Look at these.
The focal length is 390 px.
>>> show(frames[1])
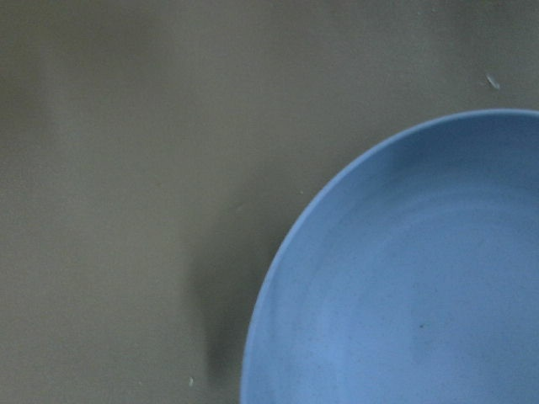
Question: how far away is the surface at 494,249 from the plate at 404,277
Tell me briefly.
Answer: Somewhere around 4.5 centimetres.

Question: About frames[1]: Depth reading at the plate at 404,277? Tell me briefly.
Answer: About 17.5 centimetres.

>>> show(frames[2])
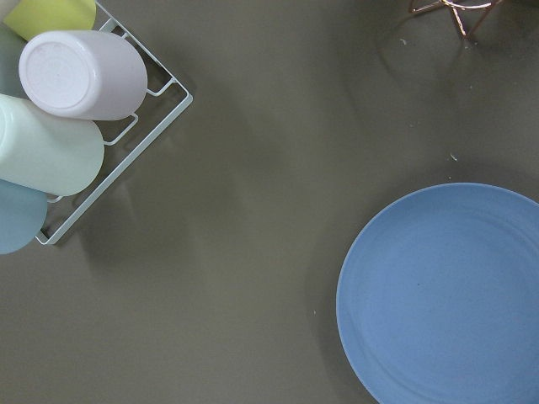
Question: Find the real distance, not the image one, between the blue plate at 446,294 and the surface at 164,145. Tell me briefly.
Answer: About 32.0 centimetres apart.

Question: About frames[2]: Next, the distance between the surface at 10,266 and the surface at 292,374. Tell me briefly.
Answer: 32.8 centimetres or so.

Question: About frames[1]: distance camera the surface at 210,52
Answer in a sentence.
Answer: It's 18.7 centimetres away.

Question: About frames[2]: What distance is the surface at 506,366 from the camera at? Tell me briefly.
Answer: Looks like 35.3 centimetres.

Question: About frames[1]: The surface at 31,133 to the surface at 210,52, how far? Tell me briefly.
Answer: About 8.9 centimetres.

